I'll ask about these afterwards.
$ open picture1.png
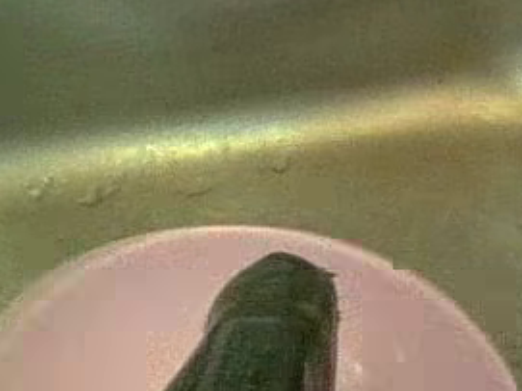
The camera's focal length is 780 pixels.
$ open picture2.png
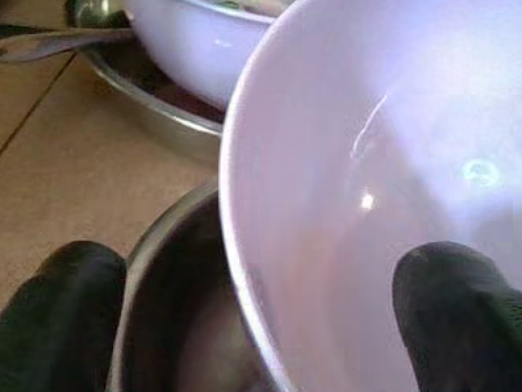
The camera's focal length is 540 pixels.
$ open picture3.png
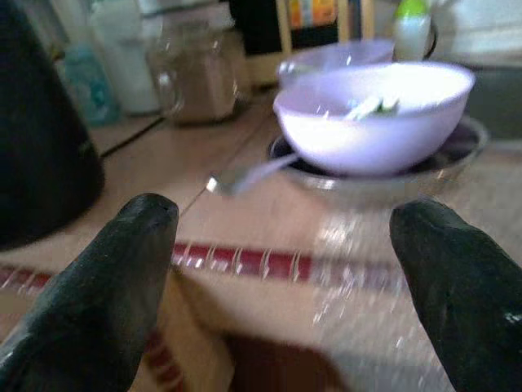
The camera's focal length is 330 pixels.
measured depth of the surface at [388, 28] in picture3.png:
57.8cm.
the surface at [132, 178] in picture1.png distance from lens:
34.7cm.
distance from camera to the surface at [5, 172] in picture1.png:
34.8cm.
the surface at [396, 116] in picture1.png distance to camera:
33.5cm.
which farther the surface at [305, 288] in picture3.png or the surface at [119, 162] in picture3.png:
The surface at [119, 162] in picture3.png.
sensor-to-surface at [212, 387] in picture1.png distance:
6.8cm.
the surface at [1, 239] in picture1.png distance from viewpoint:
34.2cm.
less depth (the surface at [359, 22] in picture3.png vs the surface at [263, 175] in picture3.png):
The surface at [263, 175] in picture3.png.
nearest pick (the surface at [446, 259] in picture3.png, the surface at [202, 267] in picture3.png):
The surface at [446, 259] in picture3.png.
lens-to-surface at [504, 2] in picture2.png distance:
14.4cm.
